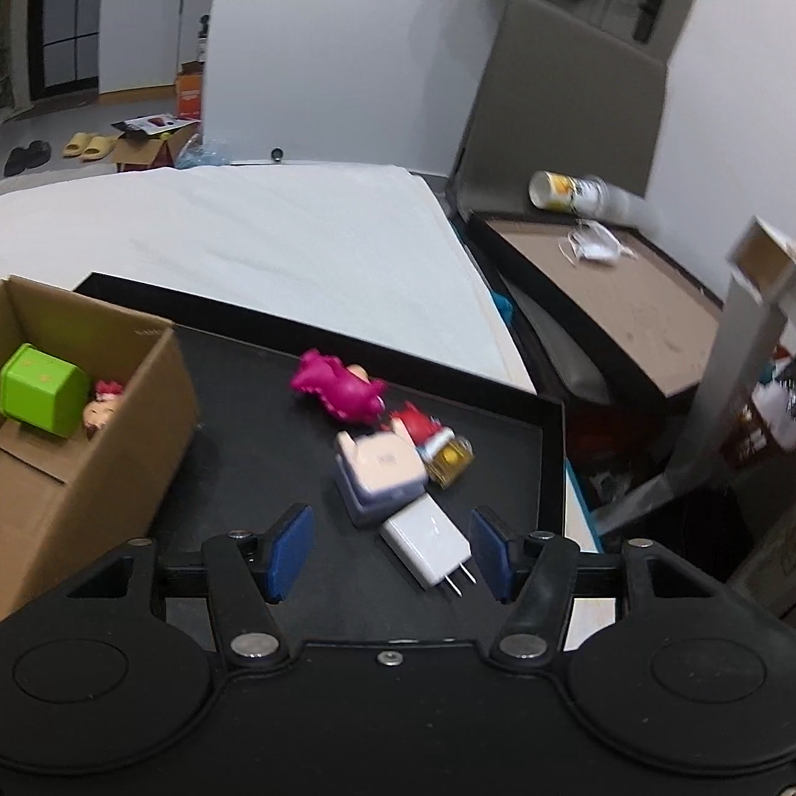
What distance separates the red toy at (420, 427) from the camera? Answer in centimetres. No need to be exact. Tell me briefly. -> The red toy at (420, 427) sits 31 centimetres from the camera.
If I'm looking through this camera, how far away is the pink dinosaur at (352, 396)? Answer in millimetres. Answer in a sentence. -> Relative to the camera, the pink dinosaur at (352, 396) sits at a depth of 308 millimetres.
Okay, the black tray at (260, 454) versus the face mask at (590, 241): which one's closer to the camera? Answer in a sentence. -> Looking at the black tray at (260, 454) and the face mask at (590, 241), the camera sits closer to the black tray.
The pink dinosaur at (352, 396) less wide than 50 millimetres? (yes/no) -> yes
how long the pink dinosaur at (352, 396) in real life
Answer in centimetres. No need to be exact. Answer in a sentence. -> Measured end to end, the pink dinosaur at (352, 396) is approximately 7 centimetres.
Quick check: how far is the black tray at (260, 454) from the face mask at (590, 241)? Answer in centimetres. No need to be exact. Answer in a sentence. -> As the crow flies, the black tray at (260, 454) to the face mask at (590, 241) is 62 centimetres.
